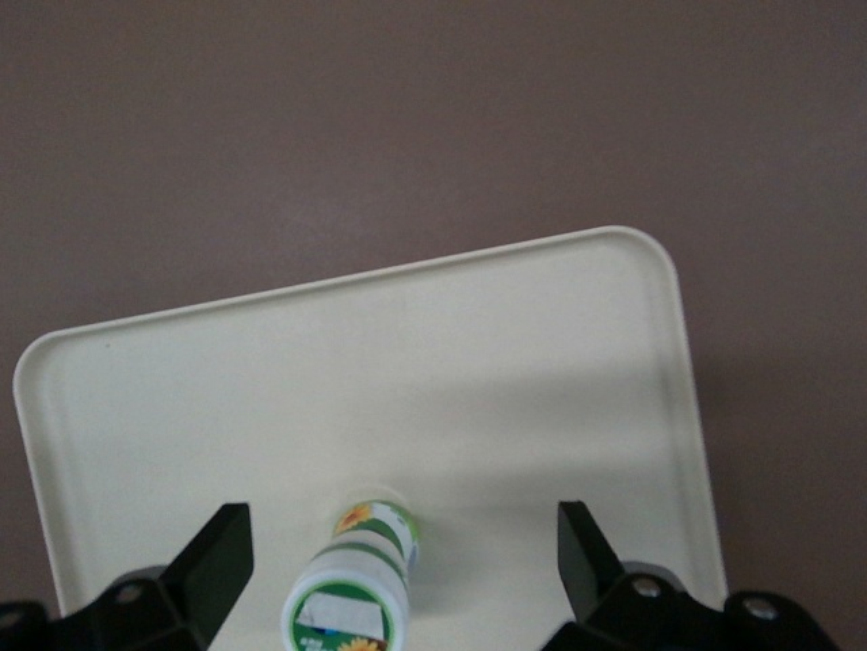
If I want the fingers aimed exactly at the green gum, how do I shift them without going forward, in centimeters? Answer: 2.9 cm left, 6.9 cm down
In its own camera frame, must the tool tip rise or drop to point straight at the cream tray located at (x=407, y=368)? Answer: up
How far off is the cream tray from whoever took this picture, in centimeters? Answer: 29.9 cm
